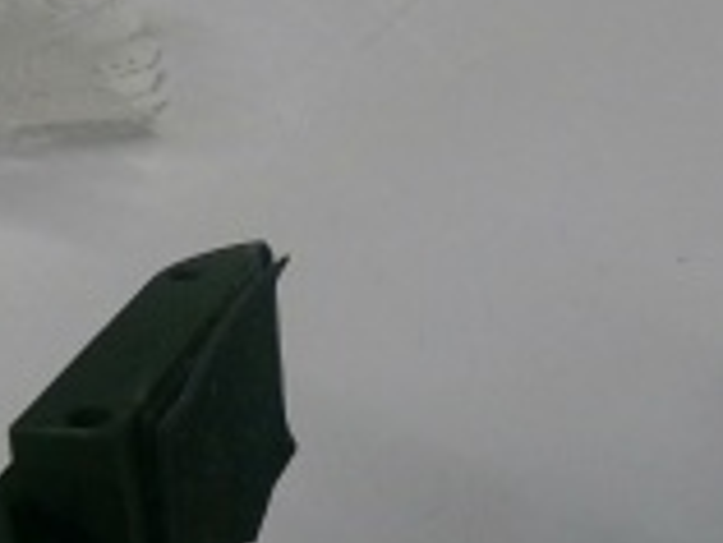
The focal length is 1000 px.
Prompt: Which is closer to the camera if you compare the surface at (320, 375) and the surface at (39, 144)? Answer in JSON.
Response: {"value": "surface at (320, 375)"}

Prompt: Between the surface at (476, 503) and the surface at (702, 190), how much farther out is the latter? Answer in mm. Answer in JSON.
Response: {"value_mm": 37}

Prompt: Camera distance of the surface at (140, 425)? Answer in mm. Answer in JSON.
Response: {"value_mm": 72}

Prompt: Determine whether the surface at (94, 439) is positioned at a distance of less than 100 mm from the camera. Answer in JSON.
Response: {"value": true}

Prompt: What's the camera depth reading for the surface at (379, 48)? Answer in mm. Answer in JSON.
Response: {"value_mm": 244}

